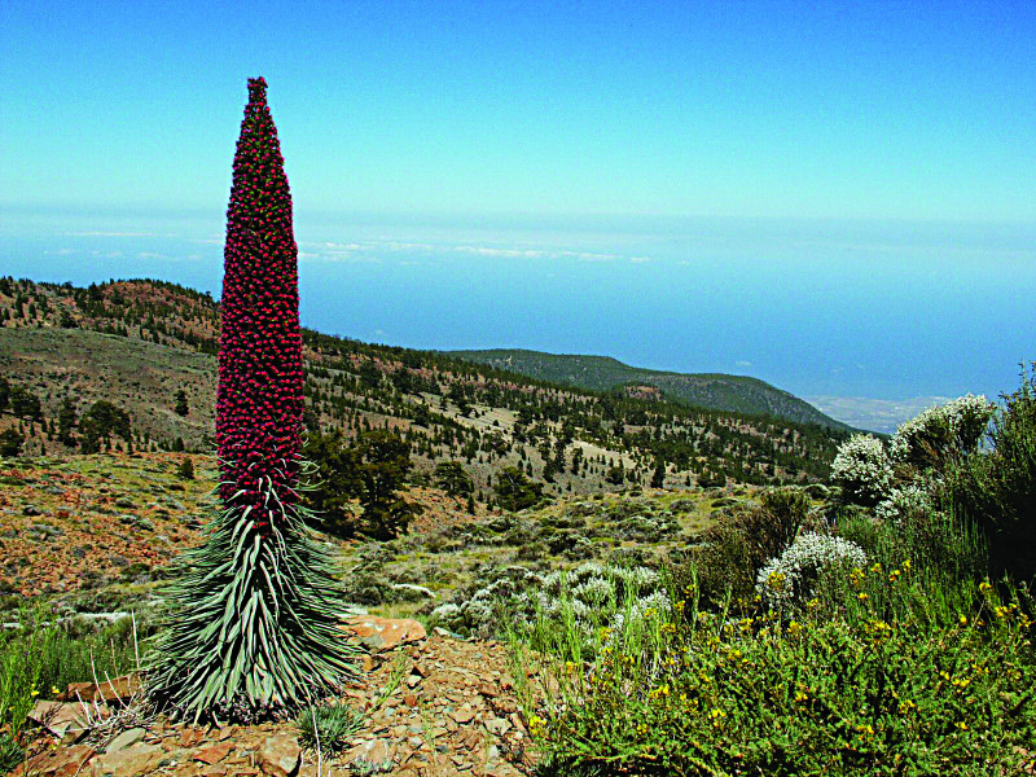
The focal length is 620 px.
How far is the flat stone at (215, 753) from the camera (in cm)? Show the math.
Opposite edges: (192, 758), (234, 748)
Actual span ≈ 25.8 cm
Apparent span = √((234 − 192)² + (758 − 748)²) = 43 px
Distance from the camera = focal length × actual span / apparent span = 620 × 25.8 / 43 = 372.0 cm
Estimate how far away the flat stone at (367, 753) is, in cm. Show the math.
Opposite edges: (349, 755), (393, 755)
Actual span ≈ 27.0 cm
Apparent span = 393 − 349 = 44 px
Distance from the camera = focal length × actual span / apparent span = 620 × 27.0 / 44 = 380.5 cm
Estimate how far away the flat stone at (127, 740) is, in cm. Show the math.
Opposite edges: (103, 750), (146, 730)
Actual span ≈ 29.0 cm
Apparent span = √((146 − 103)² + (750 − 730)²) = 47 px
Distance from the camera = focal length × actual span / apparent span = 620 × 29.0 / 47 = 382.6 cm
